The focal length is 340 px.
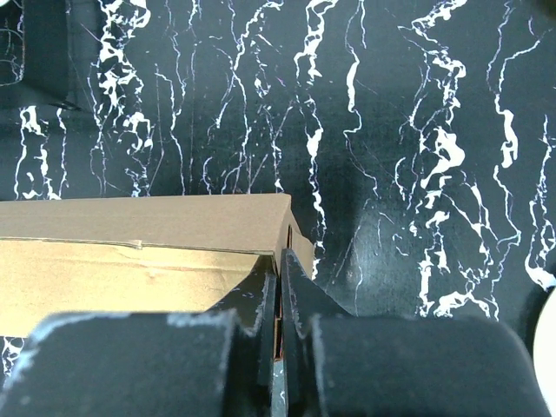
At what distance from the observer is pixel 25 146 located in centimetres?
38.0

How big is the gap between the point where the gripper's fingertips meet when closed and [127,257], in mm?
68

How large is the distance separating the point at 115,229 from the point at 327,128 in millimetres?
227

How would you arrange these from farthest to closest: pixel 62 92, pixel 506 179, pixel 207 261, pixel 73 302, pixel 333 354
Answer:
1. pixel 62 92
2. pixel 506 179
3. pixel 73 302
4. pixel 207 261
5. pixel 333 354

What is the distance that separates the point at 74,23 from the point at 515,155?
475mm

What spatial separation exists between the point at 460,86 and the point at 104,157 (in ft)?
1.20

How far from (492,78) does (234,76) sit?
245 millimetres

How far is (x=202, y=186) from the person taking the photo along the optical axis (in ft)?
1.15

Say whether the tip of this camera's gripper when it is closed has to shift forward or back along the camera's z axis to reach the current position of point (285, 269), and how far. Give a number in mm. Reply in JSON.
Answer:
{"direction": "back", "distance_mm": 32}

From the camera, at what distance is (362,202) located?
0.33m

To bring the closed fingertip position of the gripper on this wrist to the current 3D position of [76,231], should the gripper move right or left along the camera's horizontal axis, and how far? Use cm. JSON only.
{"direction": "left", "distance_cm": 10.0}

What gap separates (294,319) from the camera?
7.6 centimetres

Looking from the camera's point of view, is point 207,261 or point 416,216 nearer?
point 207,261

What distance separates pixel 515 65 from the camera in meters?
0.31

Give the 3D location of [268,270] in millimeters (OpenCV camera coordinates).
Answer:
(-5, 20, 120)

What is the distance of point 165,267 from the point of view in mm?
150

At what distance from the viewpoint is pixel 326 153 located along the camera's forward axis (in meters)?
0.33

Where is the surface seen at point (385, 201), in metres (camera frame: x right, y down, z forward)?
(0.098, -0.011, 0.322)

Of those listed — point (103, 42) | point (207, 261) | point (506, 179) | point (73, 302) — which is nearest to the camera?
point (207, 261)

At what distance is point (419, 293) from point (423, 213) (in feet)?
0.24

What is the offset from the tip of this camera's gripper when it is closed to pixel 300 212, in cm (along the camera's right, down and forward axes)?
(2.0, -1.9, 18.4)

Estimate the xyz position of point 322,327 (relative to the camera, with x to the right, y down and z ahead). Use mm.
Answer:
(4, 11, 33)

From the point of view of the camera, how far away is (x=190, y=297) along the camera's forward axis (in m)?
0.15

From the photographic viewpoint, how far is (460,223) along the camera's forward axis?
1.023 ft

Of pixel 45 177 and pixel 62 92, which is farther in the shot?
pixel 45 177

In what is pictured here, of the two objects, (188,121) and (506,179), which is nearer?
(506,179)

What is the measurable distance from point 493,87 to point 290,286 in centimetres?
31.6
